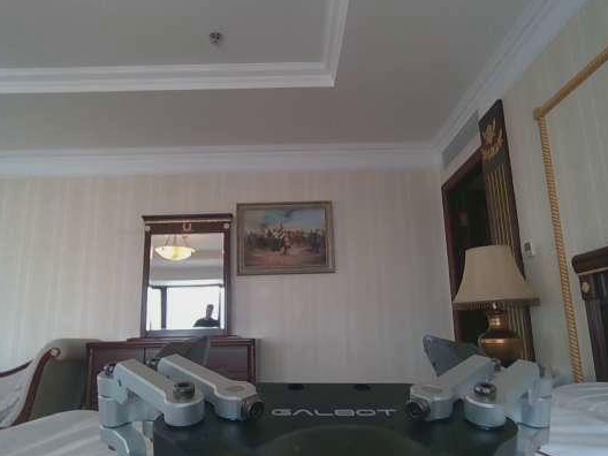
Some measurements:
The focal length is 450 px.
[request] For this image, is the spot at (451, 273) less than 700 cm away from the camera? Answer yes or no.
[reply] yes
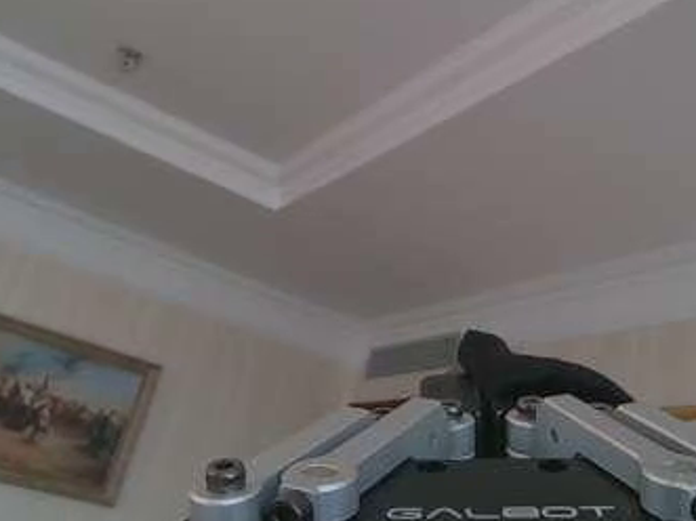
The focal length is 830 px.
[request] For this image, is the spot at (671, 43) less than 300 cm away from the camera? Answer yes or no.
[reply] yes
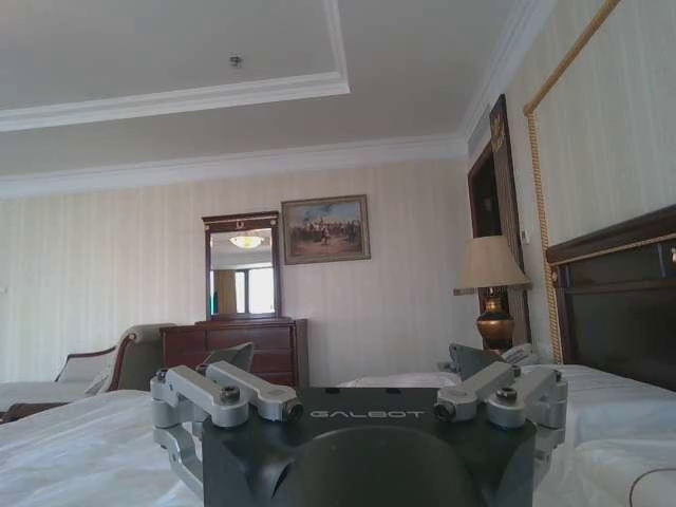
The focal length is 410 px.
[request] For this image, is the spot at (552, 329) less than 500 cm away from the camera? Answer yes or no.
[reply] yes
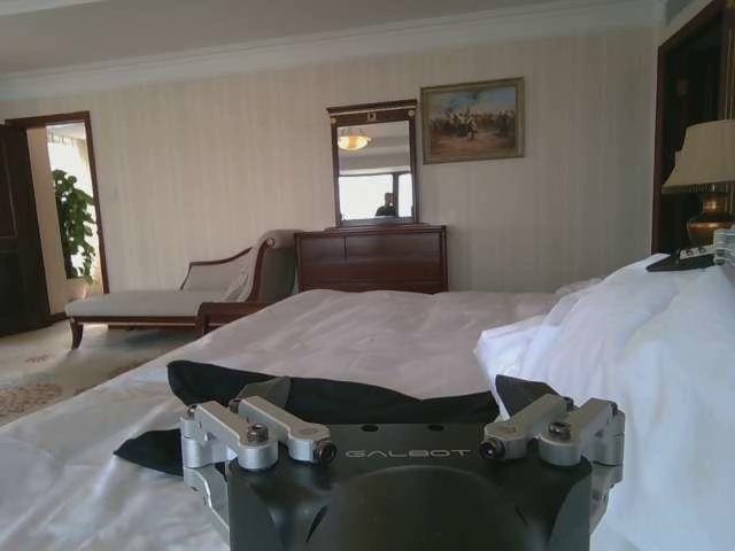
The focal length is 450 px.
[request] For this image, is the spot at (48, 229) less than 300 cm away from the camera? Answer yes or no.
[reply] no
